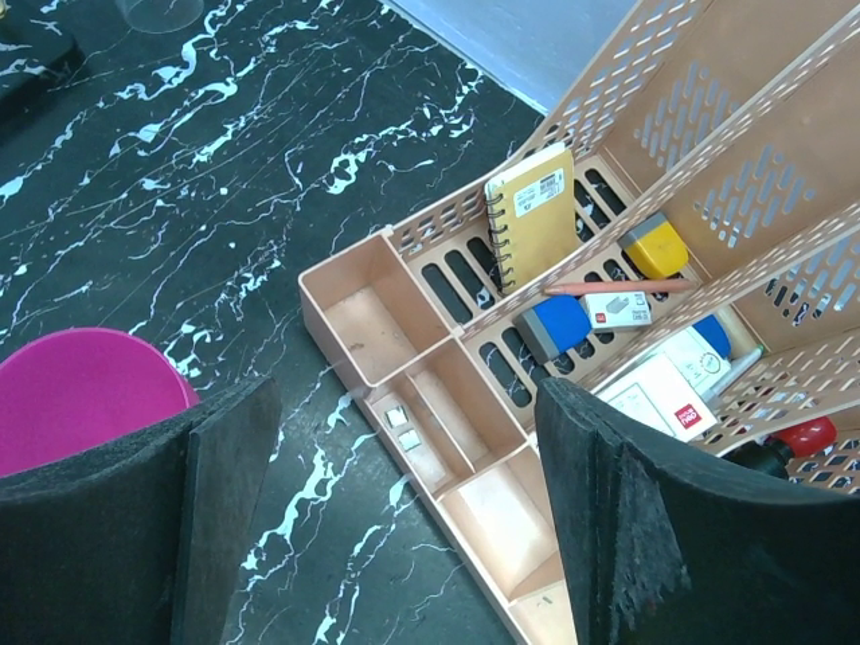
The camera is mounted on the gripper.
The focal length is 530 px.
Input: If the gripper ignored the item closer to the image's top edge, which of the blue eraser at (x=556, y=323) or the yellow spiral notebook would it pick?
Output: the blue eraser
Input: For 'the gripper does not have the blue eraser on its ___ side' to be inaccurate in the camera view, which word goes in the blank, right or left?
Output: right
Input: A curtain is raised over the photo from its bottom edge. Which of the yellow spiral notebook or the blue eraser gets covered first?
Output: the blue eraser
